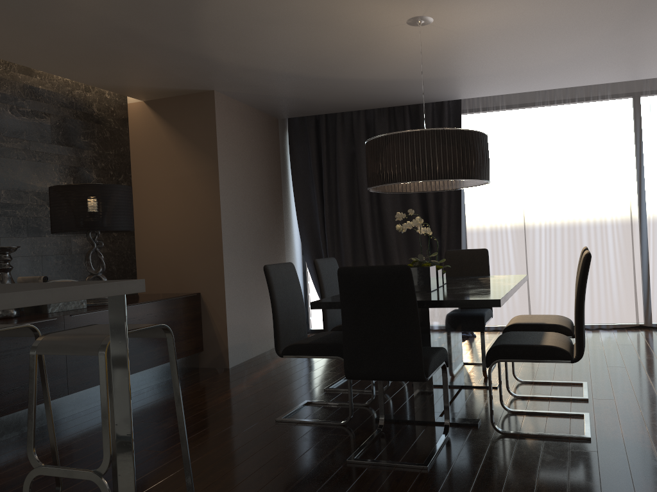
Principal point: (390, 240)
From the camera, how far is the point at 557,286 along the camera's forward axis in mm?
6135

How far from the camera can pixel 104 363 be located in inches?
76.1

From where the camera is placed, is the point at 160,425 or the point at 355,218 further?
the point at 355,218

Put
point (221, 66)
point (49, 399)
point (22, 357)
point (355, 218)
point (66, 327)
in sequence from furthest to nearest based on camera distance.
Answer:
point (355, 218), point (221, 66), point (66, 327), point (22, 357), point (49, 399)

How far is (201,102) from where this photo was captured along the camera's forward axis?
5097 mm

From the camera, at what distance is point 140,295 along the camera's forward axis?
5149 millimetres

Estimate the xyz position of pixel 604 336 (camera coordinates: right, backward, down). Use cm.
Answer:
(214, -566, 96)

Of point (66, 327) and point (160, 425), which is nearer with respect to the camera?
point (160, 425)

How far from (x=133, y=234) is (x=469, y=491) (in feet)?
13.8

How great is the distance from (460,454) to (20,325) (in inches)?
81.9

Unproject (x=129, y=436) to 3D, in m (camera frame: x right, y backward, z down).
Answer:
(-0.83, -1.80, 0.62)

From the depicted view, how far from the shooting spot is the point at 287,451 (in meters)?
2.96

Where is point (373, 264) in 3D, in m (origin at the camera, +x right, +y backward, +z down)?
(-0.19, -6.25, 0.27)

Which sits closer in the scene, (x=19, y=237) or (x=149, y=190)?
(x=19, y=237)

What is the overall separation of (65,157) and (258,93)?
5.61 feet

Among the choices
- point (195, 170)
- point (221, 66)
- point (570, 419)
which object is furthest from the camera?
point (195, 170)

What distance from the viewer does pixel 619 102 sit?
595cm

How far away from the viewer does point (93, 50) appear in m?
3.92

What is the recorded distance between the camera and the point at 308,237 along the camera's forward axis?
6.62m

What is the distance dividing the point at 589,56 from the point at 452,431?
325 cm

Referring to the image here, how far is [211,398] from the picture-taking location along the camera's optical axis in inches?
161

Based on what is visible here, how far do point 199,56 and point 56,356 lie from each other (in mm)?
2304

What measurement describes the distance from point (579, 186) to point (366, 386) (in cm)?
336
